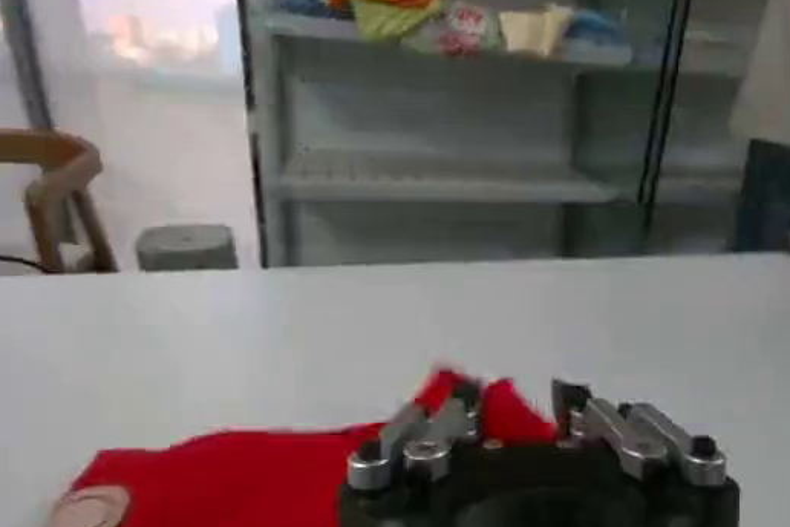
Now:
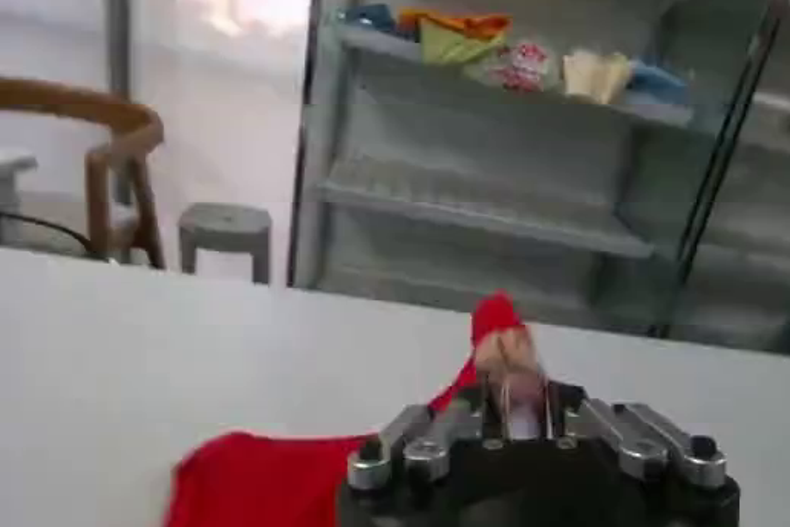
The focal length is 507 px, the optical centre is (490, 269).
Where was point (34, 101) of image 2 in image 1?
out of view
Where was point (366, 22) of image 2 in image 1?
[294, 8]
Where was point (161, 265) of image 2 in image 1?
hidden
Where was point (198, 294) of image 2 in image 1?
[191, 287]
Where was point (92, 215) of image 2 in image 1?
[42, 252]
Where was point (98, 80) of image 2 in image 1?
[17, 120]
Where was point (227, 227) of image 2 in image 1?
[187, 246]
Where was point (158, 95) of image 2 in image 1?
[85, 127]
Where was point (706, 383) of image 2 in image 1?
[695, 287]
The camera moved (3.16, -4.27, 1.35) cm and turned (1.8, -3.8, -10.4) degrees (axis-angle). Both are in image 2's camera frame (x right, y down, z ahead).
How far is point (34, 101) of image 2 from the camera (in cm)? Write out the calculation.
In image 1: out of view, so can't triangulate
Estimated depth ~ 138.8 cm
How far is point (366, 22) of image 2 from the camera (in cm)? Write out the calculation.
In image 1: (294, 8)
Lens distortion: small
Without the rotation = (294, 8) rotated by (-1.8, 3.8, 10.4) degrees = (381, 6)
Shift in y = 6 - 22 = -16 px
Pixels from centre = 6 - 269 = -263 px
Depth = (focal length * move down - pixels from centre * move ahead) / shift = (507 * (-4.27) - (-263) * 1.35) / (-16) = (-2164.89 - (-355.05)) / (-16) = -1809.84 / (-16) = 113.1 cm
